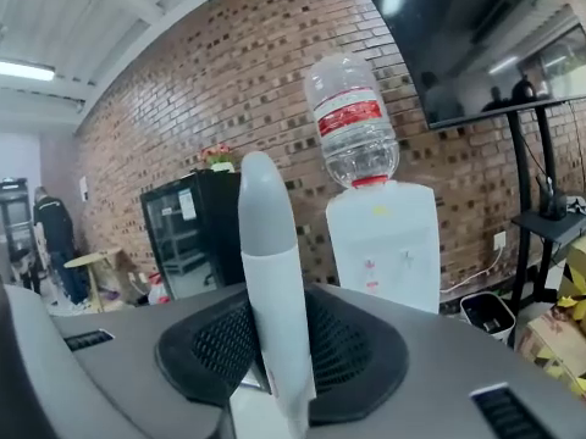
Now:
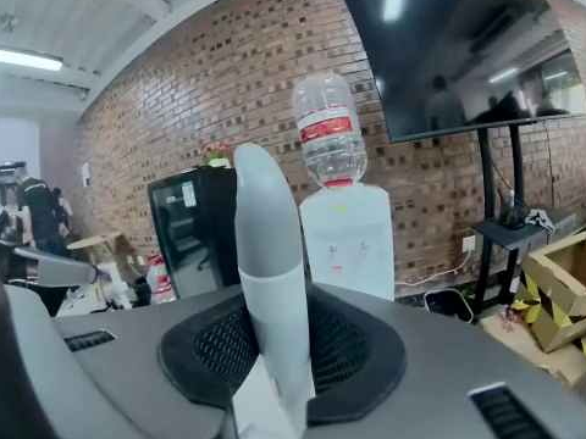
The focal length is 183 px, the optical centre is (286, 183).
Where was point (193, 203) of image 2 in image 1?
[192, 214]
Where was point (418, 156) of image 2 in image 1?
[444, 148]
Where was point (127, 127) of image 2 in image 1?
[123, 136]
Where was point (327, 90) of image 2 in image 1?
[347, 71]
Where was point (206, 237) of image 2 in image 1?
[209, 250]
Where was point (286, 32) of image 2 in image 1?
[288, 22]
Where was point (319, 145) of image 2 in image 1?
[342, 137]
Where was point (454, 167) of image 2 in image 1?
[482, 158]
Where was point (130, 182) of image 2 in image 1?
[127, 194]
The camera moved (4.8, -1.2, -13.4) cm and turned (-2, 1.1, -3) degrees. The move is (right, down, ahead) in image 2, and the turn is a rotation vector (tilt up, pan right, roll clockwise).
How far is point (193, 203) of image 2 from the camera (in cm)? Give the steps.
Same point in image 1: (192, 214)
Lens distortion: too large to triangulate
Depth ≈ 75.3 cm
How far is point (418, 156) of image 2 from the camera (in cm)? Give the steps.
Same point in image 1: (444, 148)
Lens distortion: too large to triangulate
Depth ≈ 87.8 cm
